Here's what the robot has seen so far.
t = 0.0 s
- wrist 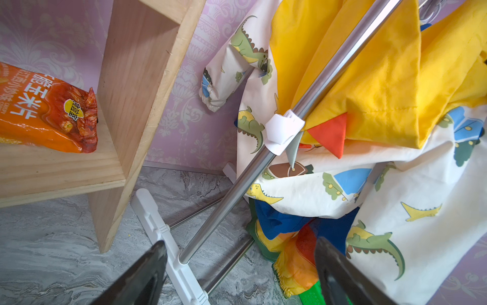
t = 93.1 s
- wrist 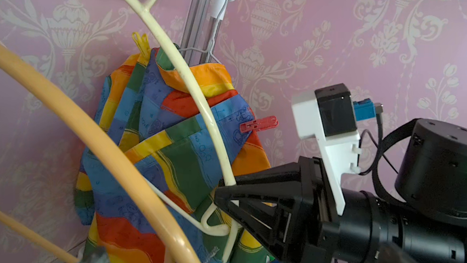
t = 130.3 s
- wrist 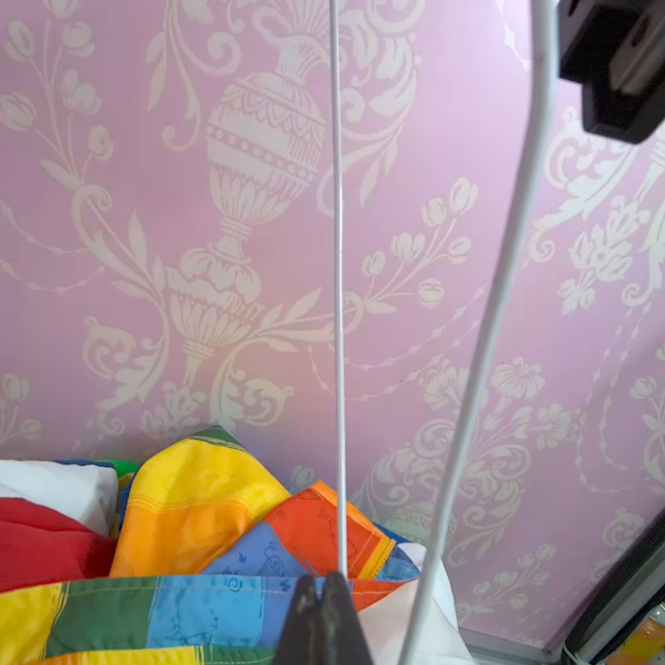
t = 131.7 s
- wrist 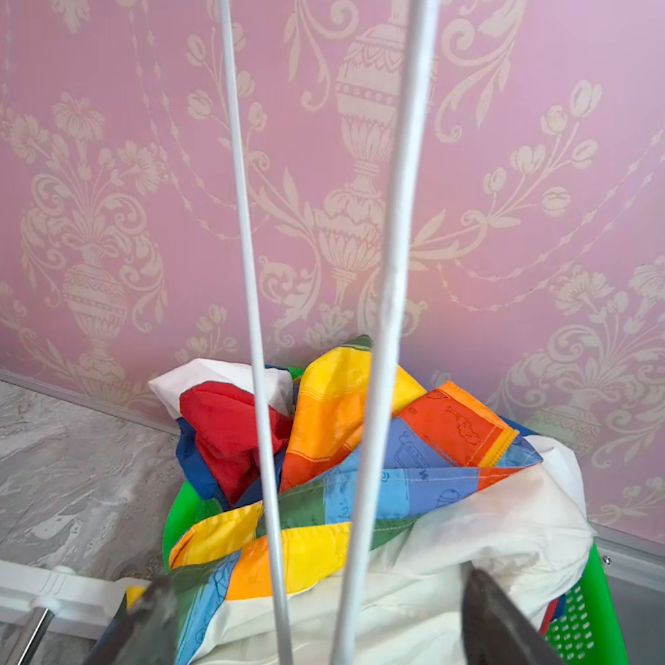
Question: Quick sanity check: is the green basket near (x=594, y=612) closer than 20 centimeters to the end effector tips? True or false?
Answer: False.

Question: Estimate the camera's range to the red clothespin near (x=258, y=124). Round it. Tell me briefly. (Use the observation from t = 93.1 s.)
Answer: Depth: 39 centimeters.

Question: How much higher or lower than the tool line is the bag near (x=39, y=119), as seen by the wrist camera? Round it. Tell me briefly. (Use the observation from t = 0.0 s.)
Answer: Estimate: 3 centimeters up.

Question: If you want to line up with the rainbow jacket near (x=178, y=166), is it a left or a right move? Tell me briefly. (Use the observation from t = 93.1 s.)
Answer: Left, I think.

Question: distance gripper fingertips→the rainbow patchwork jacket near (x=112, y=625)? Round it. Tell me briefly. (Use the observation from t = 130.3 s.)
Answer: The gap is 19 centimeters.

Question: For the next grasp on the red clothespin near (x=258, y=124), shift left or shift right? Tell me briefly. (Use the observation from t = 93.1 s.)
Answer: right

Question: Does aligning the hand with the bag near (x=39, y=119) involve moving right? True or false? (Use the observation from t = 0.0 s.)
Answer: False.

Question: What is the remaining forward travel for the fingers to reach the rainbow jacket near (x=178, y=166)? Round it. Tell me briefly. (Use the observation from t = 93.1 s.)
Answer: 28 centimeters.

